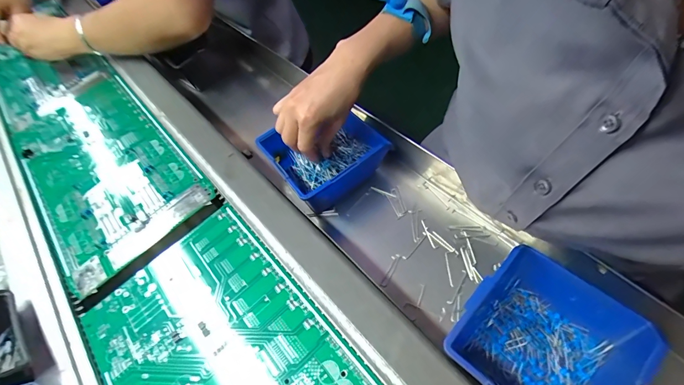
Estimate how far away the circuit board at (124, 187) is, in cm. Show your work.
Opposite edges: (0, 86), (133, 259)
Actual size: about 30.9 cm
Size in the image = sqrt((133 - 0)^2 + (259 - 86)^2) = 218 px
Focal length: about 350 px
Depth = focal length * actual size / size in the image = 350 * 30.9 / 218 = 49.6 cm
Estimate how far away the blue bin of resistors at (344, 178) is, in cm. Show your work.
Opposite edges: (286, 182), (362, 120)
Actual size: about 12.3 cm
Size in the image = sqrt((362 - 286)^2 + (182 - 120)^2) = 98 px
Depth = focal length * actual size / size in the image = 350 * 12.3 / 98 = 43.9 cm
